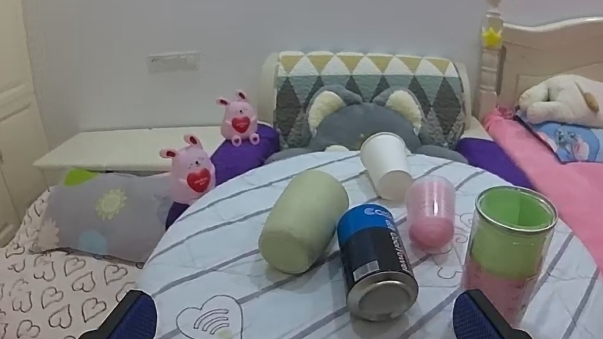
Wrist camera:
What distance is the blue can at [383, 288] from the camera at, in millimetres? Around 285 mm.
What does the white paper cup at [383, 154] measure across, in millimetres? Around 58 mm.
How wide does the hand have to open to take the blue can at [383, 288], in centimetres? Around 5.9 cm.
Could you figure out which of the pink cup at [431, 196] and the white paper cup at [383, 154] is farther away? The white paper cup.
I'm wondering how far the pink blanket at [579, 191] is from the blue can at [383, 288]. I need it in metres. Around 0.834 m.
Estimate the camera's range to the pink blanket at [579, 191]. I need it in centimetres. Around 75.6 cm.
